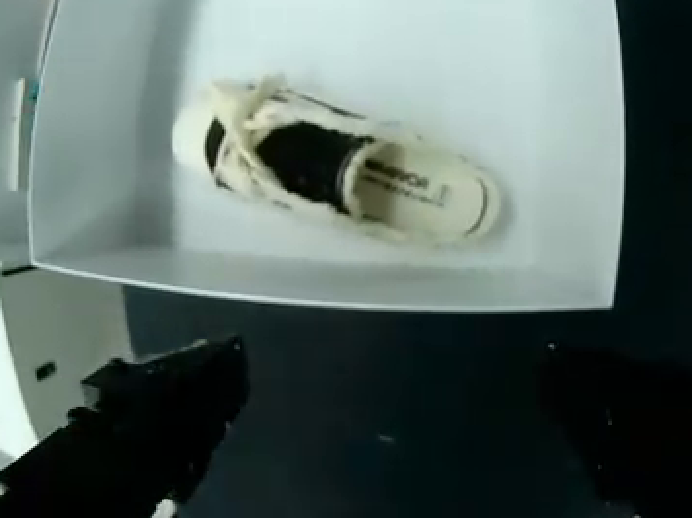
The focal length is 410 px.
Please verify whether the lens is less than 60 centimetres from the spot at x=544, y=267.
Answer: Yes
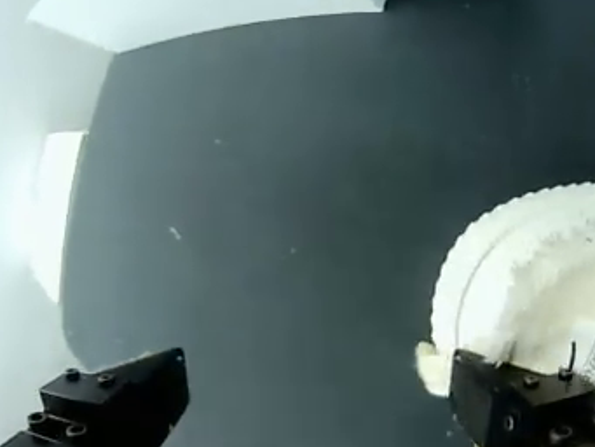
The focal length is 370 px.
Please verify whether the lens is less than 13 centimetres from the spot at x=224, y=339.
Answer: No
